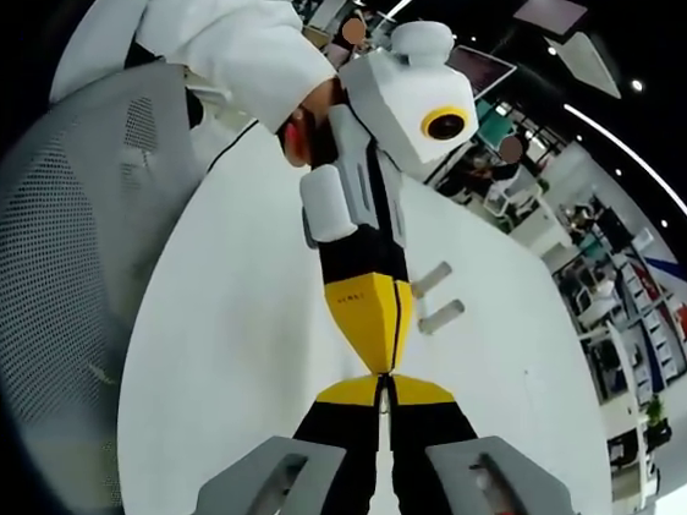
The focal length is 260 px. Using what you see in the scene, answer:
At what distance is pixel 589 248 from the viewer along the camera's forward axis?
8.143 ft

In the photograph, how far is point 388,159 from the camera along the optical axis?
0.534ft

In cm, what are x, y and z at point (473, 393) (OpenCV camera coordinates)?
(17.5, 18.9, 28.9)

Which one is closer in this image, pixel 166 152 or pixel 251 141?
pixel 166 152

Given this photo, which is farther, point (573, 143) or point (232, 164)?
point (573, 143)

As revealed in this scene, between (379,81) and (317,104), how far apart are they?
0.041 metres

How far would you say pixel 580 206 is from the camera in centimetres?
305.1

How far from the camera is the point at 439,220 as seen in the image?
0.544 metres

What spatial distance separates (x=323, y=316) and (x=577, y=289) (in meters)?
4.384

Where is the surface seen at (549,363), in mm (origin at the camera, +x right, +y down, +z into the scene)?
(478, 254, 428)

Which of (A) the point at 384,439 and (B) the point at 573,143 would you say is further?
(B) the point at 573,143

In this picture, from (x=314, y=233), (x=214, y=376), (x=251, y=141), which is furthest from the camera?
(x=251, y=141)

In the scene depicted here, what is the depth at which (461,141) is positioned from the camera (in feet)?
0.447

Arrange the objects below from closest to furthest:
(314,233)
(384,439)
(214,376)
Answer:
(314,233) → (214,376) → (384,439)

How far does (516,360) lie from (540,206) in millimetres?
3337

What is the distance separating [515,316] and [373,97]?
55.0 centimetres

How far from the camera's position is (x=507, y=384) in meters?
0.327

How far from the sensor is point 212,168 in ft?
1.068

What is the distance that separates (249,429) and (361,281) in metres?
0.166

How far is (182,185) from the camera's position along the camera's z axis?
0.264 metres

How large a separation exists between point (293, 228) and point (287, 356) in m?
0.164

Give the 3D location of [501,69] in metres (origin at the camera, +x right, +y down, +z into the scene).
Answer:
(0.399, -0.508, 0.452)

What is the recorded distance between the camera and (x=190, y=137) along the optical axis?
0.253 m
